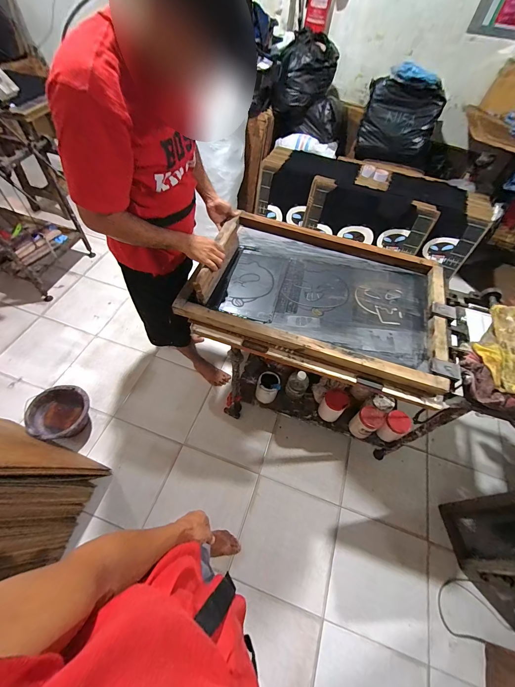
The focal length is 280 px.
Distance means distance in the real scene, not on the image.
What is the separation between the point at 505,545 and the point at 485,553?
0.094 m

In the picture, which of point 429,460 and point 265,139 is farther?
point 265,139

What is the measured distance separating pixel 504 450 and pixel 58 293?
2874 mm

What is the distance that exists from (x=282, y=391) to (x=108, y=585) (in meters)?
1.138

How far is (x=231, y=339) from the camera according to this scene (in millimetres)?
906

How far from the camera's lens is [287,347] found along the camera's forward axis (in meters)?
0.873

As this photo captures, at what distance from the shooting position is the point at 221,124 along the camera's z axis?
1069 mm

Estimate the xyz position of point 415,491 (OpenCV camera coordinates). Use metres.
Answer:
(0.805, 0.750, 1.445)

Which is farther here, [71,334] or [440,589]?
[71,334]

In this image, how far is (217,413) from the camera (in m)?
1.521

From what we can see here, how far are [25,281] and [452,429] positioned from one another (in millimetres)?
2694

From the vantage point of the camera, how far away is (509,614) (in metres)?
1.157

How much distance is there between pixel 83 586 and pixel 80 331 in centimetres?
176.1

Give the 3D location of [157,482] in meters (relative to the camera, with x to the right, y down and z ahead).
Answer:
(-0.462, 0.645, 1.318)

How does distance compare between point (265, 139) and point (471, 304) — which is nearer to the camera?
point (471, 304)

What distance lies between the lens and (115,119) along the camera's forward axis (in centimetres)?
59.6

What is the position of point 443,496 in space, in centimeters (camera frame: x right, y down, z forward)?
(91.3, 75.2, 139.8)

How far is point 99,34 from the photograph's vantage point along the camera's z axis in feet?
1.719

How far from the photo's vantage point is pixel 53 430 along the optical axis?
1387 mm

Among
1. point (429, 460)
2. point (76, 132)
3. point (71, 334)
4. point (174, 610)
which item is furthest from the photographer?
point (71, 334)

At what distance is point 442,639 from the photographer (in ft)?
3.599

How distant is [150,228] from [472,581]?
184.7cm

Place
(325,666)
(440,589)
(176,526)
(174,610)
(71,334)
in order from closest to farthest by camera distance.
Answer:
1. (174,610)
2. (176,526)
3. (325,666)
4. (440,589)
5. (71,334)
